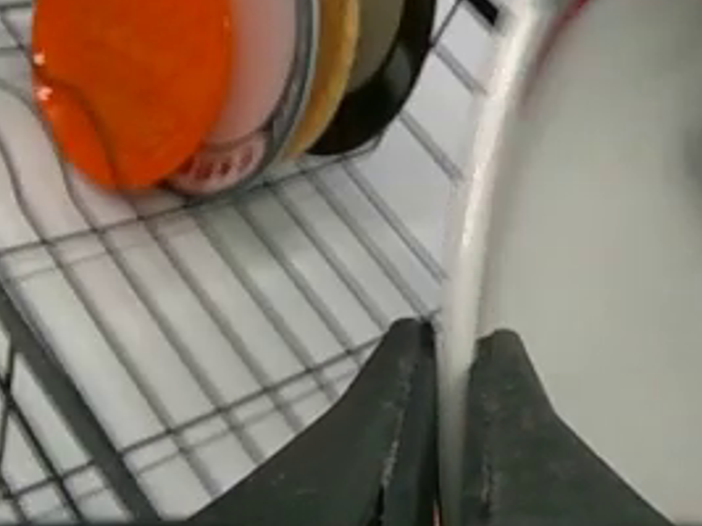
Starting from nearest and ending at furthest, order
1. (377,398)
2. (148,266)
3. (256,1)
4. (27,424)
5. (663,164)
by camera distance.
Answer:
1. (377,398)
2. (663,164)
3. (27,424)
4. (256,1)
5. (148,266)

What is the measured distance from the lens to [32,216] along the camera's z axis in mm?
544

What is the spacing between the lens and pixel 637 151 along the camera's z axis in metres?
0.197

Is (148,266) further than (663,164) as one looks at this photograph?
Yes

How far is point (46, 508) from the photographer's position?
44.5 centimetres

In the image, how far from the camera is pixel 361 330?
565mm

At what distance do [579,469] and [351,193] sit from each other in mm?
550

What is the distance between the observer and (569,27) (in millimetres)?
175

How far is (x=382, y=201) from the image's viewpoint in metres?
0.639

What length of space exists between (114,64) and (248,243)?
11.7cm

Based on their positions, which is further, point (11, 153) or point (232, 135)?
point (11, 153)

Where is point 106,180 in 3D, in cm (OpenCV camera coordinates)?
(-12.6, -4.4, 56.0)

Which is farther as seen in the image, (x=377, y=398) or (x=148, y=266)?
(x=148, y=266)

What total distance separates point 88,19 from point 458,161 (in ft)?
0.836

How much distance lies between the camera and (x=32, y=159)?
0.570m

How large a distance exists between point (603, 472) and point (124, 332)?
44.8 centimetres

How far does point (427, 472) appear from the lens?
89mm

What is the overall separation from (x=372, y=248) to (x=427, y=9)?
159 millimetres

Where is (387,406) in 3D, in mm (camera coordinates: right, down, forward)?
(4, 15, 106)

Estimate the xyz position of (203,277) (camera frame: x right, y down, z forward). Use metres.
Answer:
(-0.075, 0.007, 0.554)

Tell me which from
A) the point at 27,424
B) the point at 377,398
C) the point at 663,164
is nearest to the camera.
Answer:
the point at 377,398

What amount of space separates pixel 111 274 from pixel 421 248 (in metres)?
0.182

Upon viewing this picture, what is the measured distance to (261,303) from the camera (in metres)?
0.551
